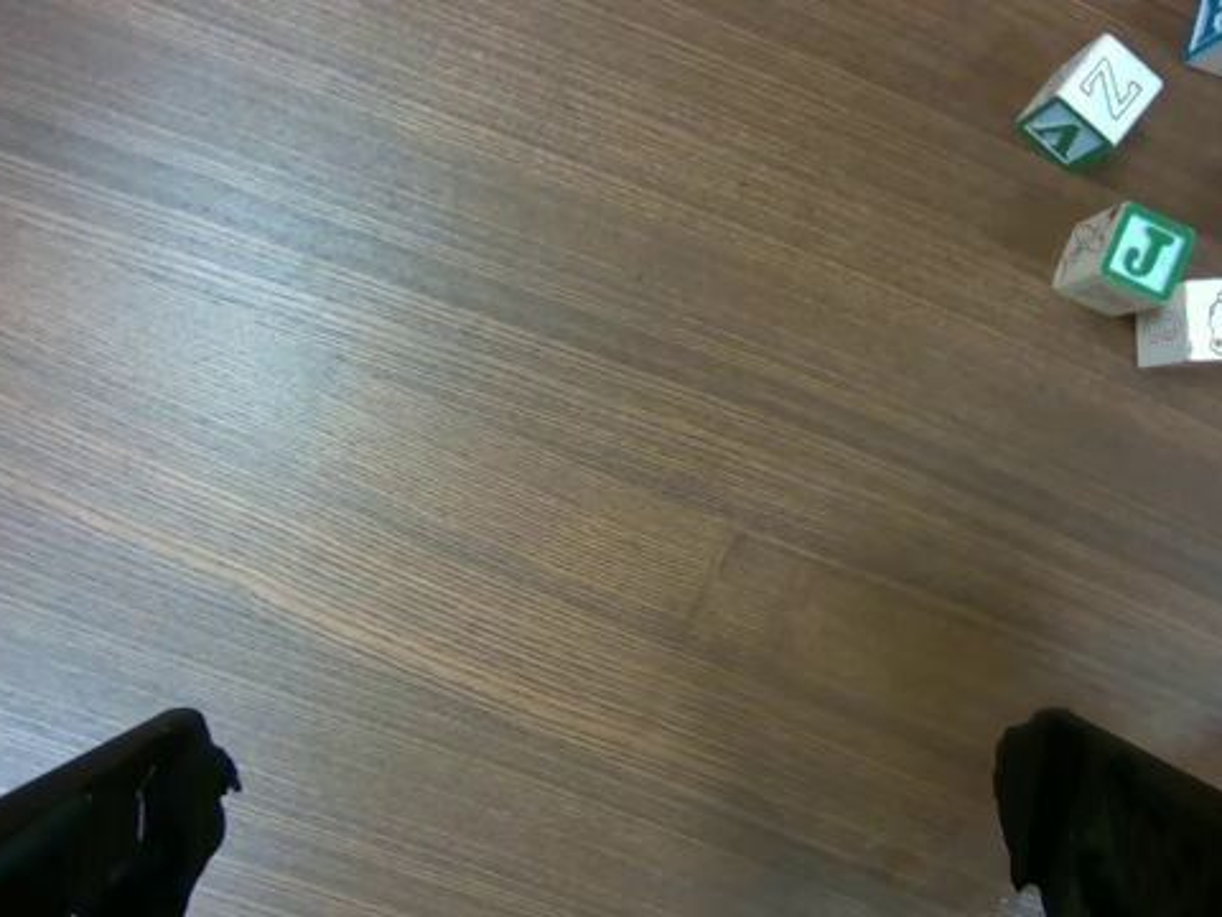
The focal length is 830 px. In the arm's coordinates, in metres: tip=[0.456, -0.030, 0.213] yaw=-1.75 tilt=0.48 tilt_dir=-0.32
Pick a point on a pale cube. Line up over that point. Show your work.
Pale cube: pixel (1098, 92)
Spot straight below the gripper: (578, 557)
Offset right in the image ~ 0.191 m
Offset up in the image ~ 0.175 m
Image right, in the arm's axes = (cos(yaw), sin(yaw)) = (cos(-1.75), sin(-1.75)) = (-0.178, -0.984)
Image up, in the arm's axes = (-sin(yaw), cos(yaw)) = (0.984, -0.178)
Move = offset right * image right + offset up * image up = 0.191 * (-0.178, -0.984) + 0.175 * (0.984, -0.178) = (0.138, -0.219) m
Target = tip + move = (0.456, -0.030) + (0.138, -0.219) = (0.594, -0.249) m
Distance to move = sqrt(0.138**2 + (-0.219)**2) = 0.259 m
Lined up before moving (within 0.02 m)? 0.259 >= 0.02, so no
